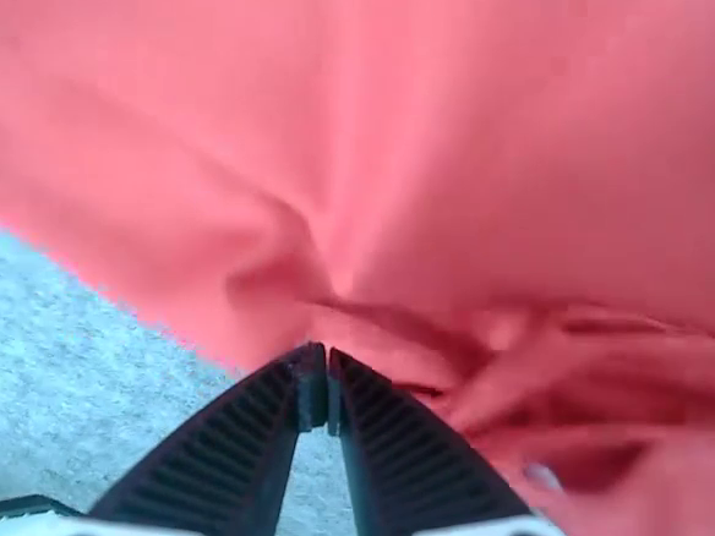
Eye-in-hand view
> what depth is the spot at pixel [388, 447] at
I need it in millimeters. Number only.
98
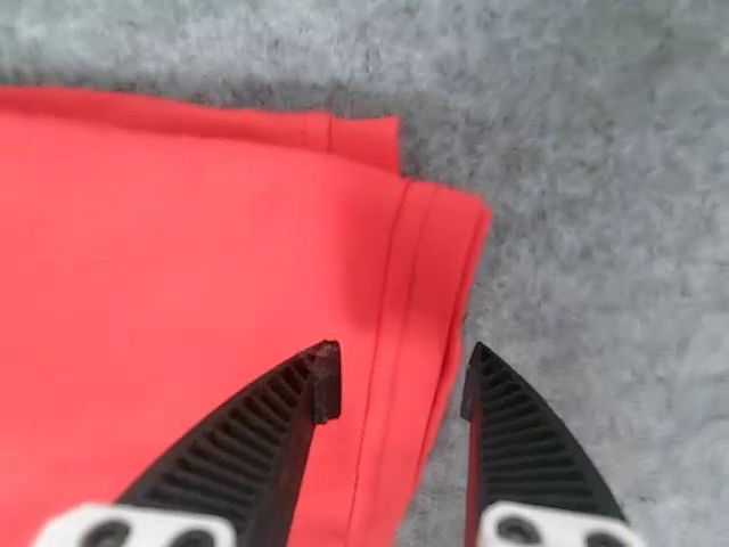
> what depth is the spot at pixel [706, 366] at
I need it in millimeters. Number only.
184
